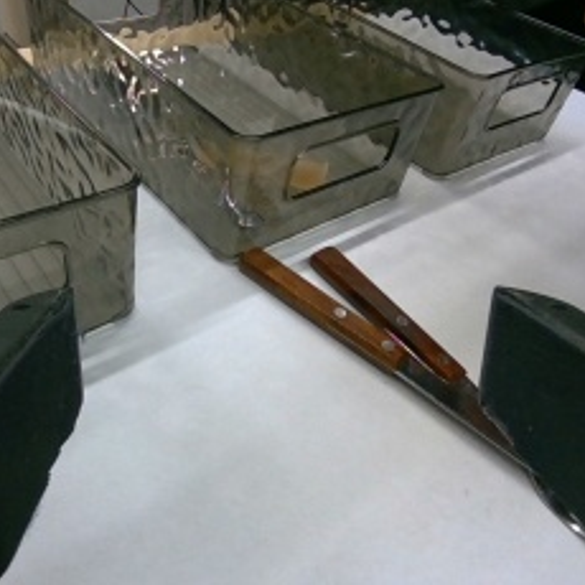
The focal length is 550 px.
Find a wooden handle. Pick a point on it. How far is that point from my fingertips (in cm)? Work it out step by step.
Where the fingertips would meet: at (285, 317), depth ≈ 11.4 cm
Wooden handle: at (342, 273), depth ≈ 28.9 cm
Forward = object depth - fingertip depth = 28.9 - 11.4 = 17.5 cm
Right of the fingertips ≈ 4.4 cm
Down from the fingertips ≈ -1.1 cm
Total distance = √(forward² + right² + down²) = √(17.5² + 4.4² + (-1.1)²) = 18.1 cm
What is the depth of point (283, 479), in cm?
21.3
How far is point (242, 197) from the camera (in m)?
0.27
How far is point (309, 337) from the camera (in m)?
0.27
